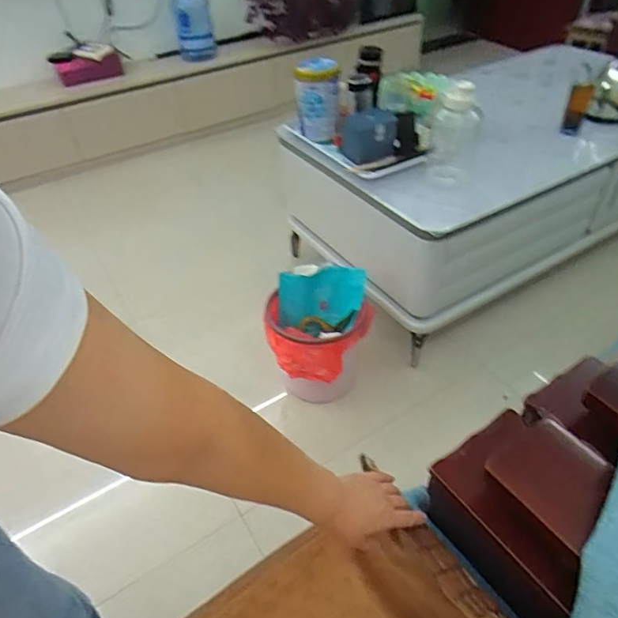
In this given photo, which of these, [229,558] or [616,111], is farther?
[616,111]

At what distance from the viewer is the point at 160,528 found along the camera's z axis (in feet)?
3.714

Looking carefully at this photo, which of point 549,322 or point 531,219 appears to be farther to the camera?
point 549,322

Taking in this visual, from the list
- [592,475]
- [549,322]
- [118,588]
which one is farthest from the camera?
[549,322]

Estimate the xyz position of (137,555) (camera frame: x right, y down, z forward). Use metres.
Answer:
(-0.403, 0.581, 1.098)

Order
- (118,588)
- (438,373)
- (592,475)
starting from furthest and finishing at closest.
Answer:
1. (438,373)
2. (118,588)
3. (592,475)

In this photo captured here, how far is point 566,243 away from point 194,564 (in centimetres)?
149.3

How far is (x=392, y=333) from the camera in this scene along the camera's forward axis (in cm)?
157.7

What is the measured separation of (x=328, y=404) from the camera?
148.2cm

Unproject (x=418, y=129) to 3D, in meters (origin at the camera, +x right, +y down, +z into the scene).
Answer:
(0.335, -0.547, 1.453)

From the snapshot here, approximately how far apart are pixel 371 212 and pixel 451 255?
26.9cm

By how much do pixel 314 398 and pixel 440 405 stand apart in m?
0.391

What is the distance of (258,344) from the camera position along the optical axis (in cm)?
175.9

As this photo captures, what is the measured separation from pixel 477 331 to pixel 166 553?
1.201 meters

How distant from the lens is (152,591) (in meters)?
1.050

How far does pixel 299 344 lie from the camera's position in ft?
4.026

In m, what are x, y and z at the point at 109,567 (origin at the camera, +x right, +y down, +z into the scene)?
(-0.460, 0.596, 1.079)

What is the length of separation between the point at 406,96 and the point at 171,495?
1.689 meters

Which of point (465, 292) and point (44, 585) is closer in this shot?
point (44, 585)

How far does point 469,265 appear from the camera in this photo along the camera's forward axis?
133.4 centimetres

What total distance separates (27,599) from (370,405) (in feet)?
3.548

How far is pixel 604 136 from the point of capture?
1654 millimetres

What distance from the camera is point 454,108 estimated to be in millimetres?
1229
